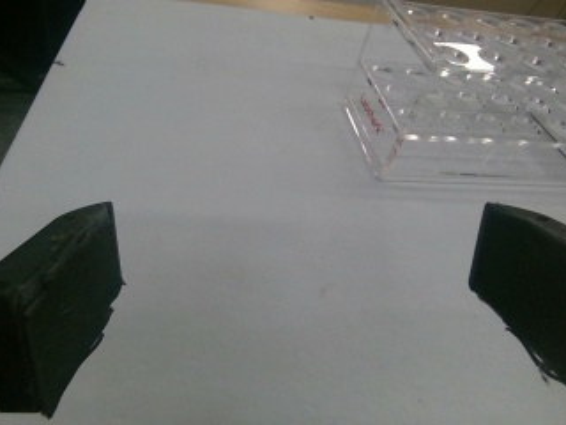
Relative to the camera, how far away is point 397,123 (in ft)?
0.678

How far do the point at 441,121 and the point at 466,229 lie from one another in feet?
0.196

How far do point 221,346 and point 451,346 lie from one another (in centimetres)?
9.6

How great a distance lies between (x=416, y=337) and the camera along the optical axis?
16.5cm

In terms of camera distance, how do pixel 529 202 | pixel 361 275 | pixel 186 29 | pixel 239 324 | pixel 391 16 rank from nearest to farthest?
pixel 239 324 < pixel 361 275 < pixel 391 16 < pixel 529 202 < pixel 186 29

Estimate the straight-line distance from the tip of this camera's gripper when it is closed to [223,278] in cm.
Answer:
6.1

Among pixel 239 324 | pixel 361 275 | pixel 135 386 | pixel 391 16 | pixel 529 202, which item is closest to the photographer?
pixel 135 386

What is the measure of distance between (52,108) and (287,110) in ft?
0.476

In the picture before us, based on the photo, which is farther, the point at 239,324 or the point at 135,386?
the point at 239,324

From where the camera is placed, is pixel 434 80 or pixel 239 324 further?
pixel 434 80

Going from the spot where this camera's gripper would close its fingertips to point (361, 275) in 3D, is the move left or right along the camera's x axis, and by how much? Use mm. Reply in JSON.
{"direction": "right", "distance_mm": 34}

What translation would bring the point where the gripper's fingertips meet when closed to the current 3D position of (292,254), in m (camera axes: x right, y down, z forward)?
(0.003, 0.013, 0.067)

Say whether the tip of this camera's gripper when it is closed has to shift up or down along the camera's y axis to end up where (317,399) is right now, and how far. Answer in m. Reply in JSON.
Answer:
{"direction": "down", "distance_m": 0.061}

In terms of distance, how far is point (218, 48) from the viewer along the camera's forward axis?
29.7 centimetres

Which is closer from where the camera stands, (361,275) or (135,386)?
(135,386)

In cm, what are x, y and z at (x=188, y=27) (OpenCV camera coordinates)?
(-7.9, -15.4, 31.1)

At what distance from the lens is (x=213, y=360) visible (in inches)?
5.50

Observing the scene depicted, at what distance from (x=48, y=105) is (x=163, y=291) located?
14.4 cm

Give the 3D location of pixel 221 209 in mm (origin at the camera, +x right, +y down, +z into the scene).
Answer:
(-31, -1, 189)

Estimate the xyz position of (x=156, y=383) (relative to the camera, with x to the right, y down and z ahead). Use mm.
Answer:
(-44, 60, 130)

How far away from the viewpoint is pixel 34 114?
208mm

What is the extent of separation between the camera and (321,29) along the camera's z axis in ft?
1.169

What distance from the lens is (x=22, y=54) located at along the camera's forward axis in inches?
43.23

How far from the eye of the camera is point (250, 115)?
0.246m

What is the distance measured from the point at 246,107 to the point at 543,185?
0.197m

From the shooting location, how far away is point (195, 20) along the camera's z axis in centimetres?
32.2

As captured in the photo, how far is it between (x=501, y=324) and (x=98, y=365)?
0.169 m
